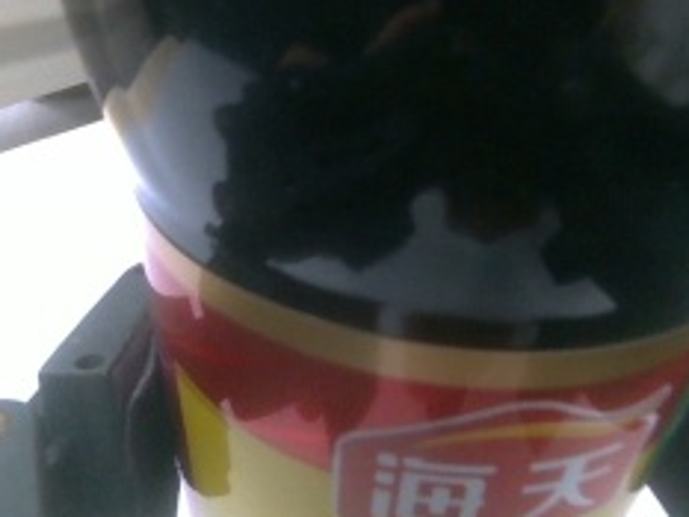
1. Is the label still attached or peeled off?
Still attached
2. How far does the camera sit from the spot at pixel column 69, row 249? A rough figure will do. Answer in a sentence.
Looking through the camera, the spot at pixel column 69, row 249 is about 268 millimeters away.
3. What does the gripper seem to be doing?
Grasping or reaching for a bottle
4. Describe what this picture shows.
A close-up of a dark, shiny bottle with a red, gold and yellow label bearing white Chinese characters, with a dark gripper part at the left against a bright background.
